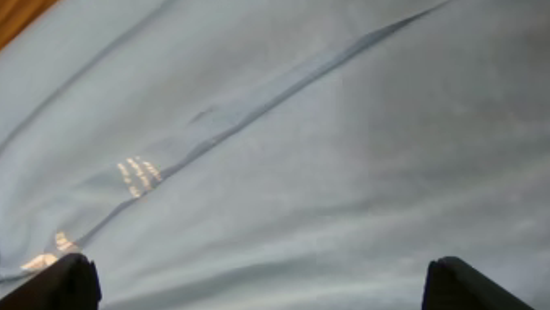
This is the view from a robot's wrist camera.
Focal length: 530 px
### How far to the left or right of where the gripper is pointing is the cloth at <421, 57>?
right 59 mm

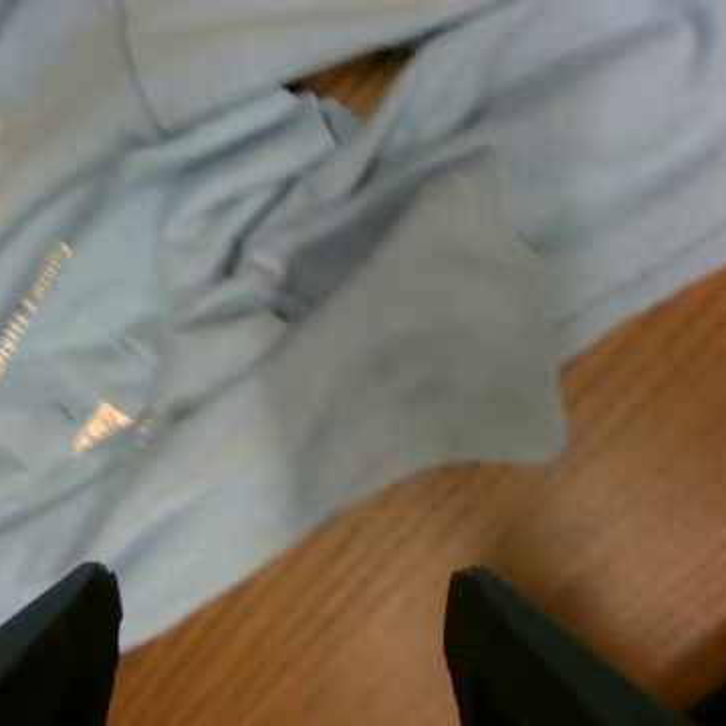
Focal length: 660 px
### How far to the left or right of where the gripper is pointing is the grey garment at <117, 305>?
left 67 mm

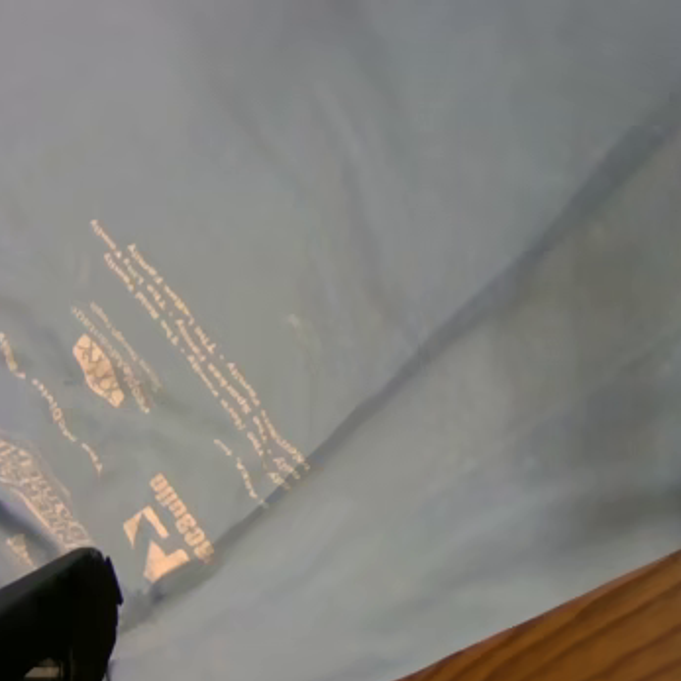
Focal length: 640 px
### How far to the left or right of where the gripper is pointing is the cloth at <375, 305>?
left 14 mm

